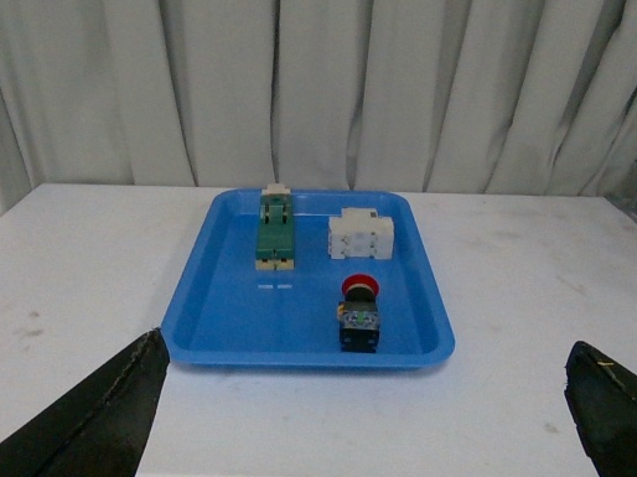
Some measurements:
Question: How far apart, point to point, are the spot at pixel <291, 73> and the spot at pixel <459, 307>?
[a] 0.691 metres
[b] 0.191 metres
[c] 0.363 metres
Answer: c

Question: Estimate the distance that separates the spot at pixel <568, 316> and the spot at pixel <341, 476>.
[a] 0.560 metres
[b] 1.008 metres
[c] 0.311 metres
Answer: c

Question: distance the spot at pixel <490, 335> and the spot at pixel <635, 463>
[a] 0.440 metres
[b] 0.223 metres
[c] 0.866 metres
Answer: a

Question: Give me the depth of the spot at pixel <490, 335>.
[a] 0.220 metres
[b] 0.332 metres
[c] 0.753 metres
[d] 0.500 metres
Answer: d

Question: Does the spot at pixel <291, 73> lie beyond 1 metre of the camera?
[a] Yes
[b] No
Answer: b

Question: Say which is nearer to the lens: the spot at pixel <635, 463> or the spot at pixel <341, 476>.
[a] the spot at pixel <635, 463>
[b] the spot at pixel <341, 476>
Answer: a

